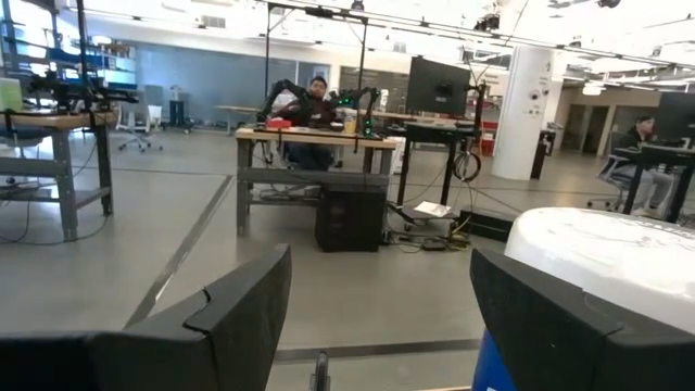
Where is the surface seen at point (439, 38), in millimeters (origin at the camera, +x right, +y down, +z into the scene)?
(1157, -2098, 4582)

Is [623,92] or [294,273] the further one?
[623,92]

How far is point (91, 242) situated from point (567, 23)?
5.693m

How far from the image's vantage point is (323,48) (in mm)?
4721

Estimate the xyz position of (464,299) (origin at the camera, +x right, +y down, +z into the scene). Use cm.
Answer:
(65.8, 58.4, 203.7)

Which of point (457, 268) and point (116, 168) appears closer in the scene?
point (457, 268)

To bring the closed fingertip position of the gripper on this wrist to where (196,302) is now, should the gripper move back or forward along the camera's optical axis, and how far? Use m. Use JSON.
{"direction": "back", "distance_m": 0.042}

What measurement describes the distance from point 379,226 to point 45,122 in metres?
2.297

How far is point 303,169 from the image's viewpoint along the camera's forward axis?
254.8 cm

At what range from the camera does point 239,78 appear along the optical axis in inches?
202.62

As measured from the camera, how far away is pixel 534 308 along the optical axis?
76 mm

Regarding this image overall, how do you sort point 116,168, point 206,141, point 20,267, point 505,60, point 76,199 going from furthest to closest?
point 206,141 → point 505,60 → point 116,168 → point 76,199 → point 20,267

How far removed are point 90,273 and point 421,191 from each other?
8.805 ft

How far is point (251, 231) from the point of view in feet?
9.210

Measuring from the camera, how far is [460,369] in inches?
59.17

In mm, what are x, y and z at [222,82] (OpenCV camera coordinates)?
(-1895, -1717, 5150)

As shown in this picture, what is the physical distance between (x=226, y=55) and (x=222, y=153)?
143.9 centimetres

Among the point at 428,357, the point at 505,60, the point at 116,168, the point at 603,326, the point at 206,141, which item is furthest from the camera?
the point at 206,141

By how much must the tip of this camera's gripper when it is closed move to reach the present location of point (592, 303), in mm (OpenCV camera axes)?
(38, 2, -40)

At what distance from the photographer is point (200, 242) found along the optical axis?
259.4cm

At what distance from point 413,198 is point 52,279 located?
266.2cm

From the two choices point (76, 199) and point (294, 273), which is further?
point (76, 199)

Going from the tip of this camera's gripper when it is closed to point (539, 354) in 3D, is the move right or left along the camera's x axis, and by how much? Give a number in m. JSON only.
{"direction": "right", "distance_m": 0.031}

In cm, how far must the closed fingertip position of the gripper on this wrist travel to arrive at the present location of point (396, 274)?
224.3

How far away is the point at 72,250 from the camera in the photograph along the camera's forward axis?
236.3 centimetres

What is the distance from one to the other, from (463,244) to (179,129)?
15.059 feet

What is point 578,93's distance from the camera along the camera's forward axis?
5.157 m
